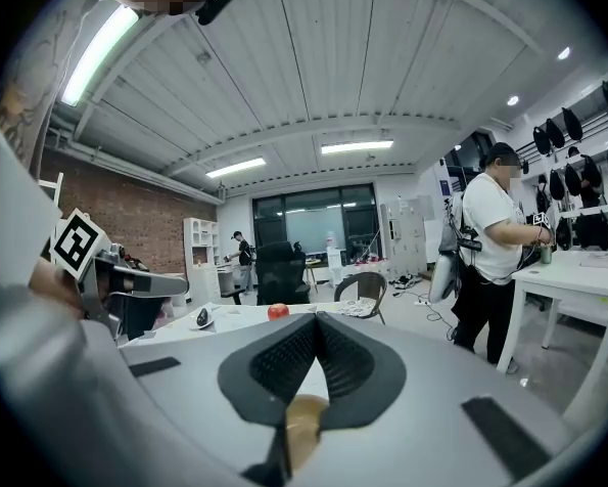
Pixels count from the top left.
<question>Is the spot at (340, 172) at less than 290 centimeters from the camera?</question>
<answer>Nope</answer>
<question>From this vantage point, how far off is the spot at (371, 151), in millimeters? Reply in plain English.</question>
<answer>The depth of the spot at (371, 151) is 2886 millimeters.</answer>
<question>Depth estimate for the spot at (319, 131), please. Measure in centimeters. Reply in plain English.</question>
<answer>From where the picture was taken, the spot at (319, 131) is about 199.4 centimeters away.</answer>
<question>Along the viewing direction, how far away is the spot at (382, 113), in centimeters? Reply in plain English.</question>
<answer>The spot at (382, 113) is at a depth of 164.5 centimeters.</answer>
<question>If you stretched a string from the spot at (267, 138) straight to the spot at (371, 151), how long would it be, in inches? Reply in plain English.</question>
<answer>A string stretched from the spot at (267, 138) to the spot at (371, 151) would measure 88.1 inches.</answer>
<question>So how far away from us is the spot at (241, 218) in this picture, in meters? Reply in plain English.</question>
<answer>The spot at (241, 218) appears at a camera distance of 4.230 meters.</answer>
